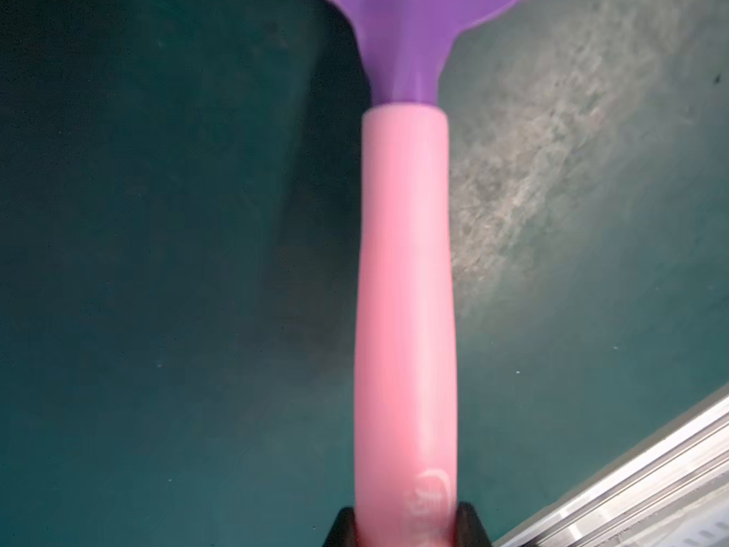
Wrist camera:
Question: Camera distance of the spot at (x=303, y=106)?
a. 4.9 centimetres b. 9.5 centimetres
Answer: b

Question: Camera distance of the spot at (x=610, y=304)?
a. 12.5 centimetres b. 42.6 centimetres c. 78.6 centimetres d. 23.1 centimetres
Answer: a

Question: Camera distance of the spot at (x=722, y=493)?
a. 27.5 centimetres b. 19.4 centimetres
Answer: b

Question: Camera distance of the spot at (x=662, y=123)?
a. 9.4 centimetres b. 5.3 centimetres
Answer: a

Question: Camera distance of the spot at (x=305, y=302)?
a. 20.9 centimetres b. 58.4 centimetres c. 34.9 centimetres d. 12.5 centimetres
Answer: d

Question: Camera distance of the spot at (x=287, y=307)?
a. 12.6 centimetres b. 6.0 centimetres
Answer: a

